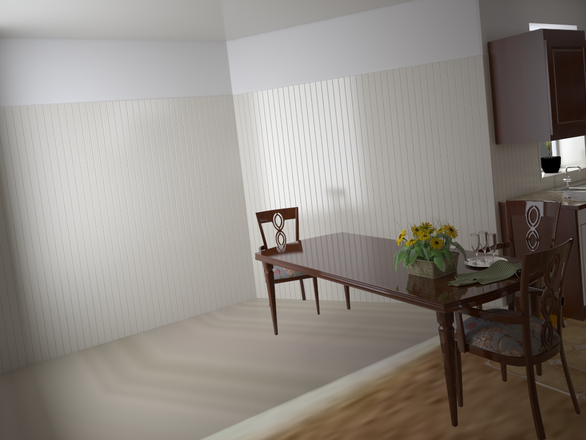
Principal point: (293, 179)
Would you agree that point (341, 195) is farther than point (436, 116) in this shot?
Yes

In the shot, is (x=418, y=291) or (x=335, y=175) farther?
(x=335, y=175)

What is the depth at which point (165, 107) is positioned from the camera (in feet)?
14.4

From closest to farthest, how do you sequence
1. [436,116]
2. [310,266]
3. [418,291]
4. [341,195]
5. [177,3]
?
[418,291]
[310,266]
[177,3]
[436,116]
[341,195]

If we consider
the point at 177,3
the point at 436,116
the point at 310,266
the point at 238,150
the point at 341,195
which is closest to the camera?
the point at 310,266

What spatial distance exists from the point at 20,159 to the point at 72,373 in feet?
5.29

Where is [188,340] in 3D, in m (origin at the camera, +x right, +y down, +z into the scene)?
(-0.82, 1.26, 3.99)

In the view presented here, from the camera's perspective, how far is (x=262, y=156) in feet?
15.4

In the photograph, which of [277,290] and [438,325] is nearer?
[438,325]

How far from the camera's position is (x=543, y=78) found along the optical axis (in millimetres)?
3515

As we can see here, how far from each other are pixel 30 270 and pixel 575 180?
462 cm

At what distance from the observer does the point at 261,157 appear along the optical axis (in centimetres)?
469

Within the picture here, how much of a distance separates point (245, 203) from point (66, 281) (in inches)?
66.0

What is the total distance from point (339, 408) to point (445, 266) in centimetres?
106

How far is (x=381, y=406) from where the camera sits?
2.72m

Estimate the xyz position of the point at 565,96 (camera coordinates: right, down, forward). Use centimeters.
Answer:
(194, -59, 360)

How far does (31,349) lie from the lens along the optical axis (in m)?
3.84

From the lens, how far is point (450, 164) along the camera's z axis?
400 centimetres

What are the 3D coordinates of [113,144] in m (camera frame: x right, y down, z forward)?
(-1.48, -0.29, 4.16)

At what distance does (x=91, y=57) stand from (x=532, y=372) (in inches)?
147

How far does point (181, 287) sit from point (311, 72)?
221 cm

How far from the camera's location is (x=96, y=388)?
130 inches

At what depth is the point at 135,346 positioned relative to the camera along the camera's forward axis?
3.98 m
